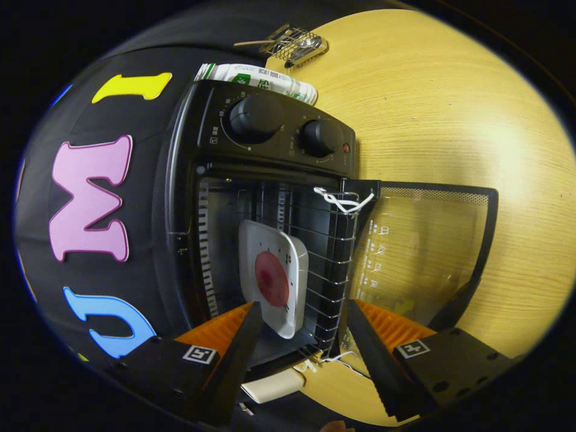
Measure the black toaster oven @ (x=275, y=141) to the white square plate @ (x=282, y=240), straight line. 4.2 in
What's the camera depth reading for the black toaster oven @ (x=275, y=141)? Roughly 5.3 in.
Work out whether the white square plate @ (x=282, y=240) or the spot at (x=270, y=167) is the more distant one. The white square plate @ (x=282, y=240) sits farther back.
Depth reading at the spot at (x=381, y=173)? That's 7.8 in.
The spot at (x=336, y=183) from the spot at (x=279, y=130), distance? roughly 3.3 in
From this vantage point, how far off is the spot at (x=336, y=183)? The spot at (x=336, y=183) sits about 7.3 in away.
